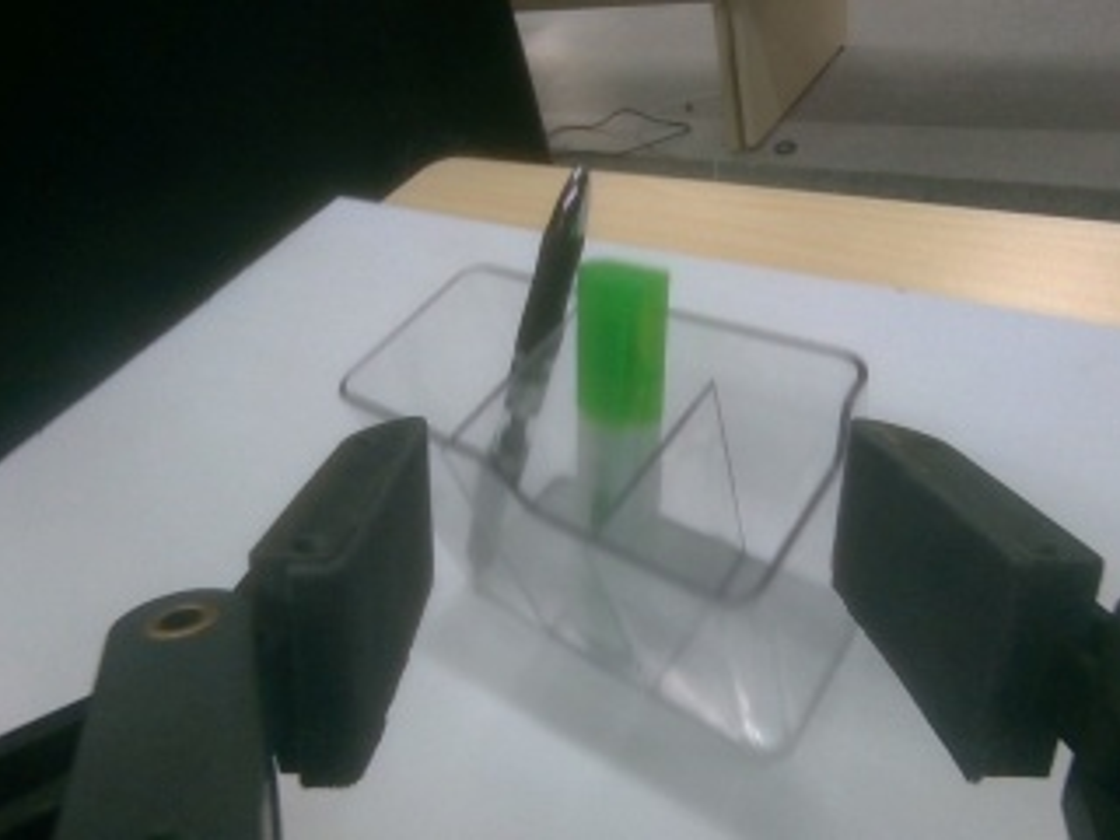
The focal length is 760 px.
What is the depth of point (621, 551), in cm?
16.7
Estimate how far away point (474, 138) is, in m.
1.358
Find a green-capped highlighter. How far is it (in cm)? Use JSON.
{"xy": [621, 288], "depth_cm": 18.9}
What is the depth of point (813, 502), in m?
0.163
